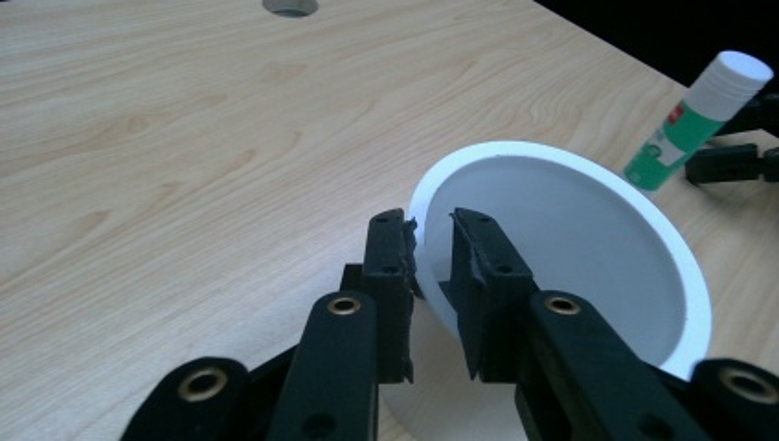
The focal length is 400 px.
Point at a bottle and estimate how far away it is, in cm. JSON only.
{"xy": [737, 74], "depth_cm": 19.3}
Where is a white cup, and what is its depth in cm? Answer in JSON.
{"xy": [601, 247], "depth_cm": 13.8}
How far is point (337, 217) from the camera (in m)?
0.226
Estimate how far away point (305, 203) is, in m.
0.229
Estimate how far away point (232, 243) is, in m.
0.206
